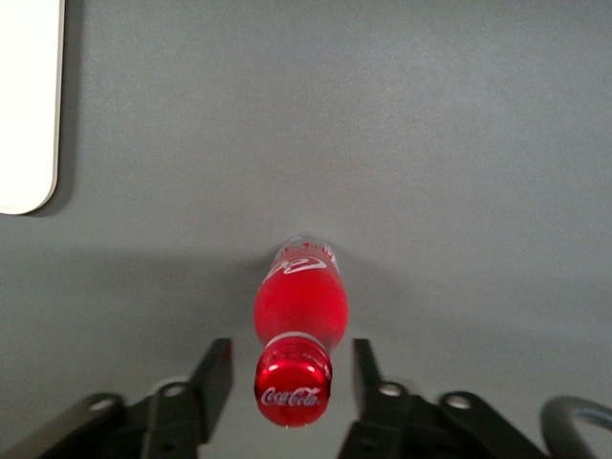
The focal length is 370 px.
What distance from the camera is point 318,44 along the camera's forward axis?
0.28 m

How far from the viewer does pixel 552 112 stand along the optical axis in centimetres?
29.1

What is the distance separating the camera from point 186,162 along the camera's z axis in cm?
29.2

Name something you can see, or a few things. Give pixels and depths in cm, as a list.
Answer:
- coke bottle (298,320): 16.1 cm

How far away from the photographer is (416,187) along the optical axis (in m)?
0.30

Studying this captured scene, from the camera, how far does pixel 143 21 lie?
277 mm

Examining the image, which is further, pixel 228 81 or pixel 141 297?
pixel 141 297

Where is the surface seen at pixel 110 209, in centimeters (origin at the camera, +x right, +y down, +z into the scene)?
(-16.2, -1.6, 29.6)

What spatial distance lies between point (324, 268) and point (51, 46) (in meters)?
0.27

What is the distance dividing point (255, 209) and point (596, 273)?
291mm

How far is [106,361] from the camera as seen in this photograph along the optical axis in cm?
31.4

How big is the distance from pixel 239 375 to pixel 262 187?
162 millimetres

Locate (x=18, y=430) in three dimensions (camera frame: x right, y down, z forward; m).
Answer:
(-0.257, 0.177, 0.323)

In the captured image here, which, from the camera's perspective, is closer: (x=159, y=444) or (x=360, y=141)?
(x=159, y=444)

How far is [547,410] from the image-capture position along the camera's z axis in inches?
12.82

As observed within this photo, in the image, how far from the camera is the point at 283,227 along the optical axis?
0.30m

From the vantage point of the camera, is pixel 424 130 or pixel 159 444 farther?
pixel 424 130

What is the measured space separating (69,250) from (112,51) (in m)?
0.16
